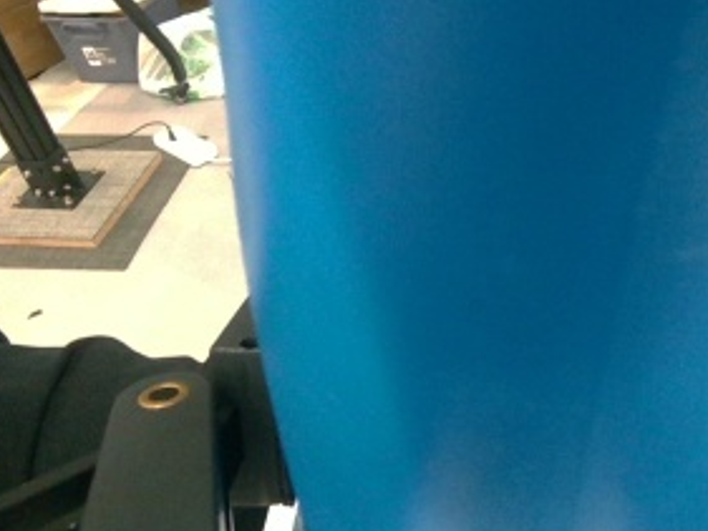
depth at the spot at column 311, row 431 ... 6 cm.
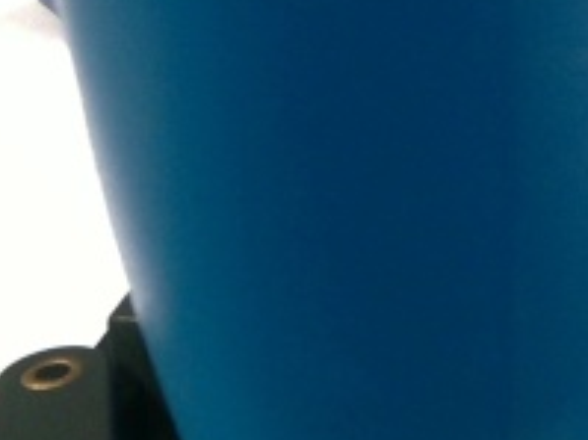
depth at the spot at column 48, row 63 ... 31 cm.
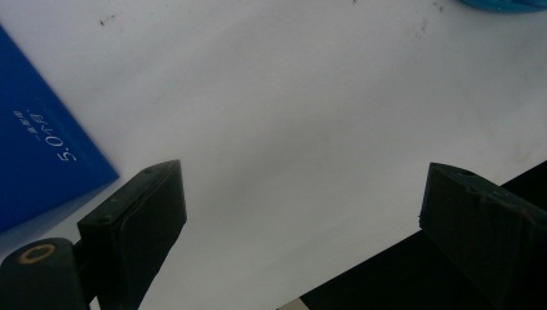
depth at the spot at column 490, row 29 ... 17 cm.
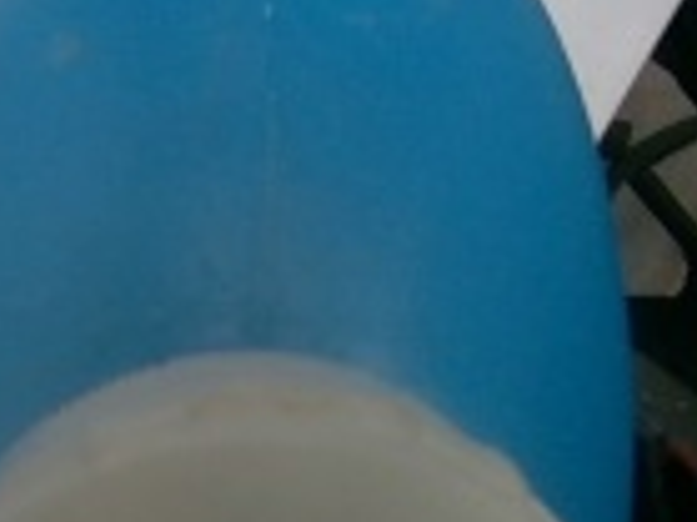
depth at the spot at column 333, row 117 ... 8 cm.
